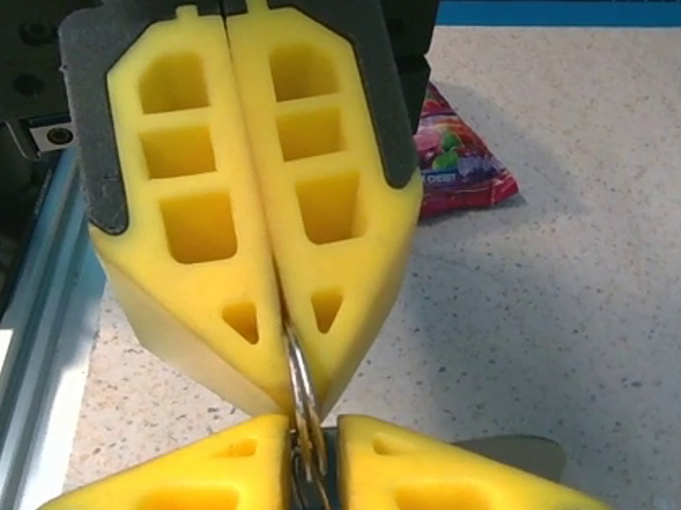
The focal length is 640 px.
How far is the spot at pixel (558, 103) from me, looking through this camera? Approx. 53.4 centimetres
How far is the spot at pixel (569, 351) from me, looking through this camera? Approx. 36.8 centimetres
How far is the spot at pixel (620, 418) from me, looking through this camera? Approx. 34.3 centimetres
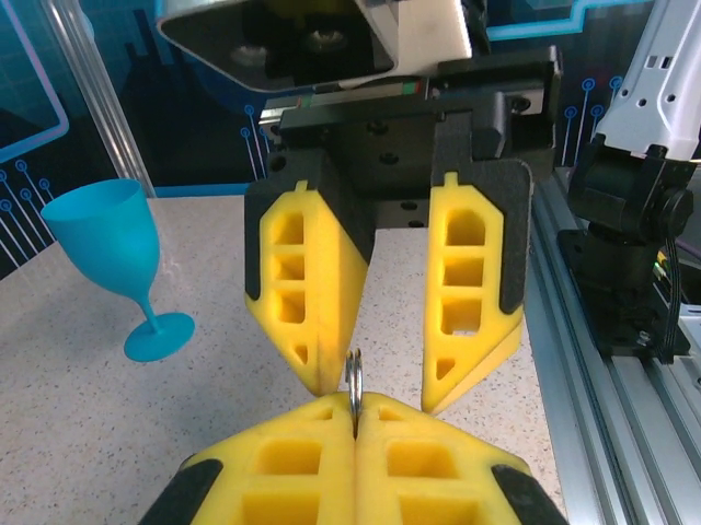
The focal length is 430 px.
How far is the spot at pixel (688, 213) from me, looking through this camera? Approx. 35.8 centimetres
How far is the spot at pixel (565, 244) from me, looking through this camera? Approx. 49.4 centimetres
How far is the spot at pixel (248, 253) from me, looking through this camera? Approx. 13.4 centimetres
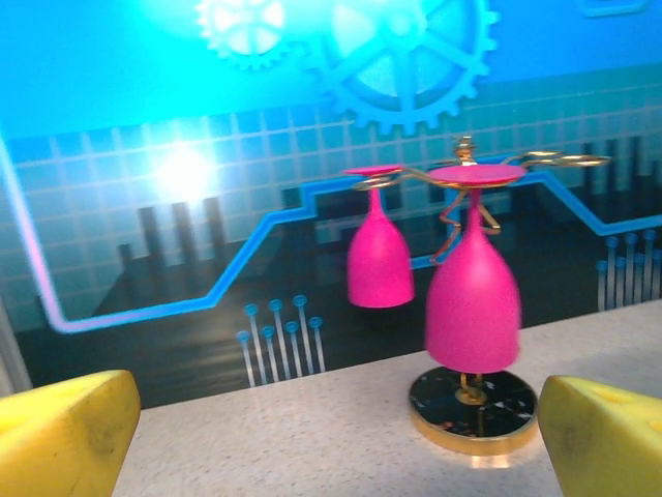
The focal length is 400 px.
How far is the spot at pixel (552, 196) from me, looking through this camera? Approx. 64.2 centimetres
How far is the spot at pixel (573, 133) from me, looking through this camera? Approx. 62.5 centimetres
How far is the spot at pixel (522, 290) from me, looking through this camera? Approx. 66.8 centimetres
